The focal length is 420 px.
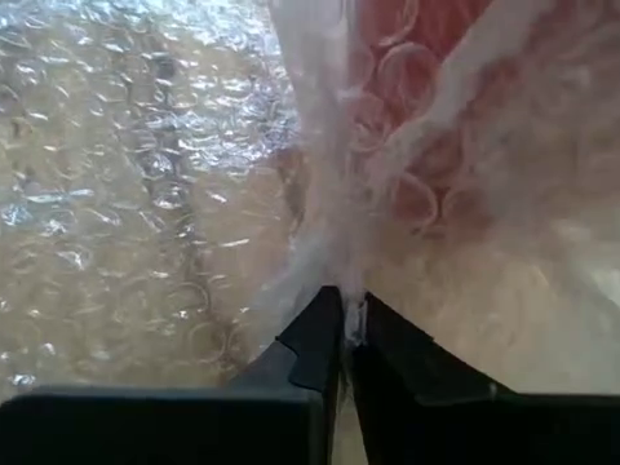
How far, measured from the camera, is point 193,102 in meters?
0.113

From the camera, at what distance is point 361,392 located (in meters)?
0.087

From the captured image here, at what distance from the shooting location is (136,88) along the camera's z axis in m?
0.114

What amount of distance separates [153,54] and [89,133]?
0.095 feet

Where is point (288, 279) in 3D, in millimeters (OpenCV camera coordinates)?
(-5, 12, 102)

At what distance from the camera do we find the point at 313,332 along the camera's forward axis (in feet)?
0.256

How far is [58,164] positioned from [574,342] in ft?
0.460

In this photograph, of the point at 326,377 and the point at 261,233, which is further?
the point at 261,233

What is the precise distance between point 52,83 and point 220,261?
69 millimetres

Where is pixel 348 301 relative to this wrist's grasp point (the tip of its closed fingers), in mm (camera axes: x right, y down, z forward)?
(0, -4, -13)

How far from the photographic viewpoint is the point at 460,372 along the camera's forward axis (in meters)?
0.064

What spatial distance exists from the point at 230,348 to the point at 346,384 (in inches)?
1.11

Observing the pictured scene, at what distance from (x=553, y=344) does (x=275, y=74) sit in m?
0.105

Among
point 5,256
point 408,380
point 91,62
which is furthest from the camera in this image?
point 91,62

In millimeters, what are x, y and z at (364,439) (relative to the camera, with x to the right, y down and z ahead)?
(11, 43, 86)

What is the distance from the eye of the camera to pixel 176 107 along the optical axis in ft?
0.368

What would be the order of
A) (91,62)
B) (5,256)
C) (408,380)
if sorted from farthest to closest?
(91,62)
(5,256)
(408,380)

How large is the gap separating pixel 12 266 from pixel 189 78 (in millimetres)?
65

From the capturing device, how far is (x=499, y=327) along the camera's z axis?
0.107 meters

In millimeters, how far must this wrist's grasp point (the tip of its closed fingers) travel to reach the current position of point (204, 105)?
67

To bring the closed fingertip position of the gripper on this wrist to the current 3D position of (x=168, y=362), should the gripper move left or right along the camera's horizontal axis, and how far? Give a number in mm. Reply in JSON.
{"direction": "left", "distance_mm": 42}

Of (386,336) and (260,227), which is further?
(260,227)

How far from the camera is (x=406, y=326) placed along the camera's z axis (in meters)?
0.082

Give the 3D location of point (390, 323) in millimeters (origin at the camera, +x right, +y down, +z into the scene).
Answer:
(16, 18, 83)

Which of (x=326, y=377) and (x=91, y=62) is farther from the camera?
(x=91, y=62)

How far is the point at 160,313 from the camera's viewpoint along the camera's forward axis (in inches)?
3.86
